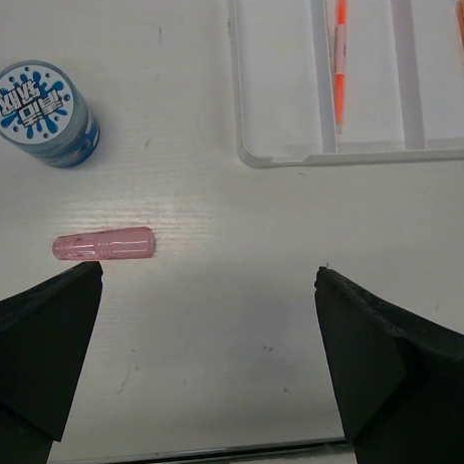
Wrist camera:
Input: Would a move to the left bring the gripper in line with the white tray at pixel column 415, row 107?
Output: no
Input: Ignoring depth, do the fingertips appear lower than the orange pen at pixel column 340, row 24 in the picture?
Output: Yes.
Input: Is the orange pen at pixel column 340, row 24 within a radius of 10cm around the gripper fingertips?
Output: no
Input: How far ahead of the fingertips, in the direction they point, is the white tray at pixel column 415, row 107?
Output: Looks like 24.2cm.
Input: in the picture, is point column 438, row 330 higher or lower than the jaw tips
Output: Point column 438, row 330 is lower in the picture.
